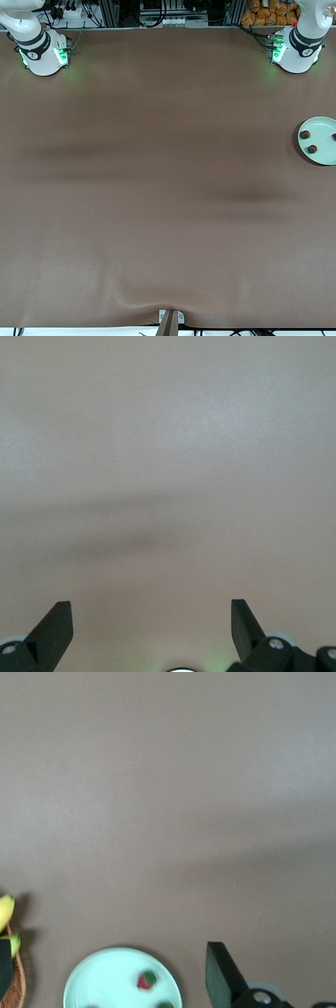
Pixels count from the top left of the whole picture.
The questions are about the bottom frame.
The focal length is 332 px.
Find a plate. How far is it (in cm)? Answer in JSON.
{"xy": [112, 990], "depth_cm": 57.1}
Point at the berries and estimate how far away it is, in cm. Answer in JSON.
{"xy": [147, 979], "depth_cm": 54.8}
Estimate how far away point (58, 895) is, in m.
0.570
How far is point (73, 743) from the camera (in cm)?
55.1
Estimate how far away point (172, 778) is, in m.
0.546
